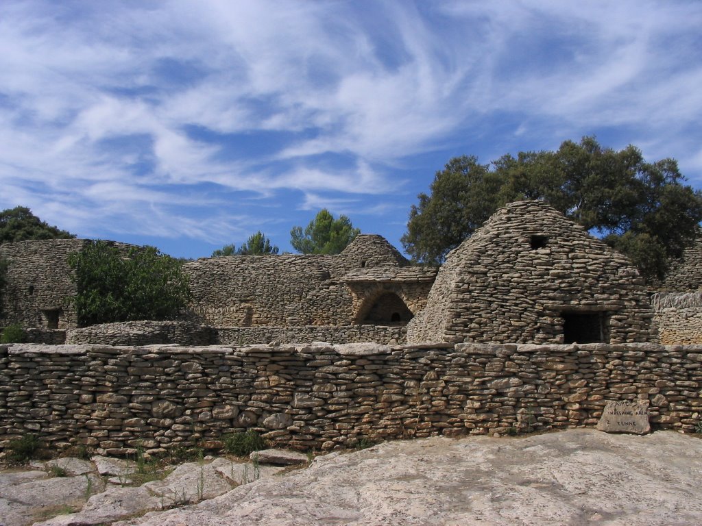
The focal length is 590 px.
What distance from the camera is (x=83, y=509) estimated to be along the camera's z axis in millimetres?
5352

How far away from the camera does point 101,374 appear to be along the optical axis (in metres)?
7.17

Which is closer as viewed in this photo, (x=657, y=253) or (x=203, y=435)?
(x=203, y=435)

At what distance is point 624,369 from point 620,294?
13.2ft

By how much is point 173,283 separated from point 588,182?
16661 millimetres

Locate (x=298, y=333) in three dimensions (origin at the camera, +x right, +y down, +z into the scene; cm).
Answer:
(-170, 230, 1928)

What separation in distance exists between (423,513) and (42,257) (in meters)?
27.9

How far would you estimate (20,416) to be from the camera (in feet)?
23.4

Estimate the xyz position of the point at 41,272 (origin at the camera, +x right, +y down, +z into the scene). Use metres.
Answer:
(-14.53, 0.47, 27.88)

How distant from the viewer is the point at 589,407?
7.60m

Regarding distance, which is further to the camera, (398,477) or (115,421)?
(115,421)

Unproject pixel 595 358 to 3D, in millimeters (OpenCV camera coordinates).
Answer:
(3163, 1238, 7688)

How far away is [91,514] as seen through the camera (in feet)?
17.0

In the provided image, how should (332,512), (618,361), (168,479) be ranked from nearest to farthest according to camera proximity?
(332,512) → (168,479) → (618,361)

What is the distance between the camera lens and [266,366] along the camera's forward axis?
23.7ft

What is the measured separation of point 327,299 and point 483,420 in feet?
55.5

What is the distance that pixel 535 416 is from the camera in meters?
7.50

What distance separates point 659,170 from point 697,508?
18957mm

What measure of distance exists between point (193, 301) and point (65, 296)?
6.04 m

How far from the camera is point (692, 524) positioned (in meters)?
4.52

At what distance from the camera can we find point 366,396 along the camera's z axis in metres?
7.29

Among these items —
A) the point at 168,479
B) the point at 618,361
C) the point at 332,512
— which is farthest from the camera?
the point at 618,361
